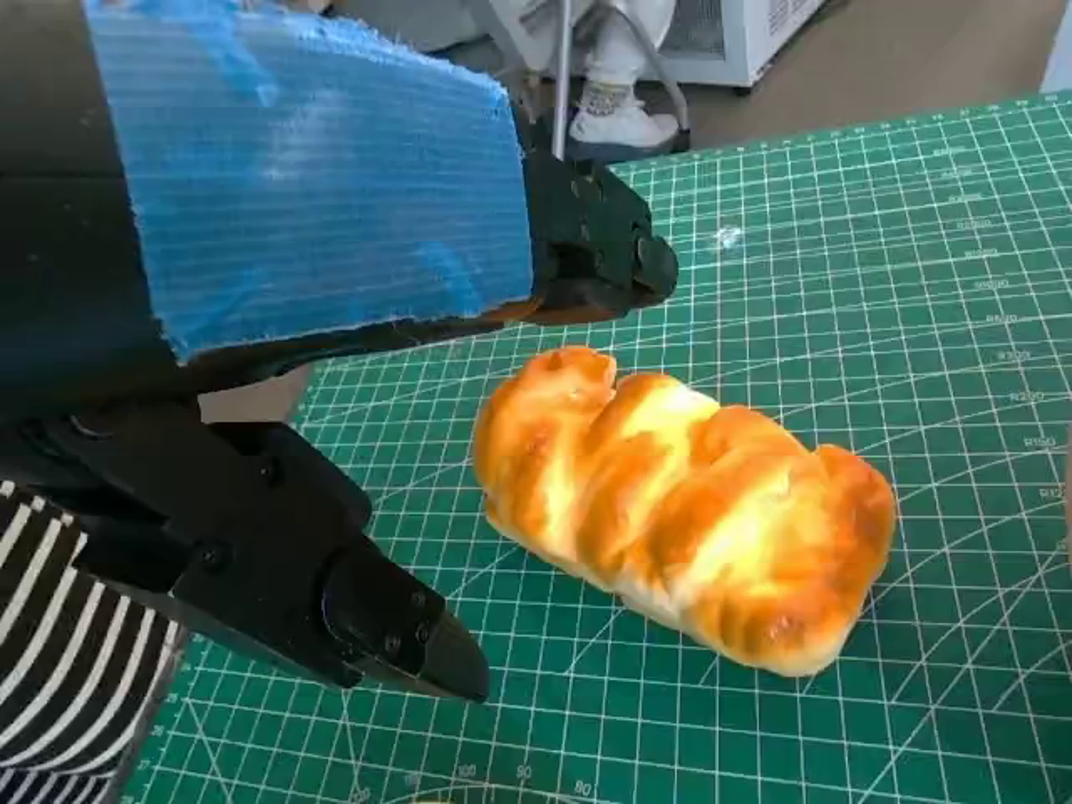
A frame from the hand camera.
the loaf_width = 0.058 meters.
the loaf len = 0.110 meters.
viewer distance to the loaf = 0.154 meters.
